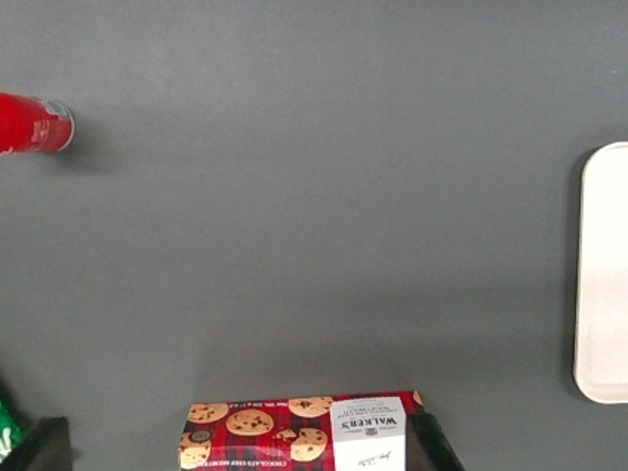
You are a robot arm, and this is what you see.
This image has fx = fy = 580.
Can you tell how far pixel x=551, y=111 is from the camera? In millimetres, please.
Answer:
Maybe 583 millimetres.
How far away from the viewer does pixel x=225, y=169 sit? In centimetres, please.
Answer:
It's roughly 58.1 centimetres from the lens.
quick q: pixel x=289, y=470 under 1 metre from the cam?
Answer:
Yes
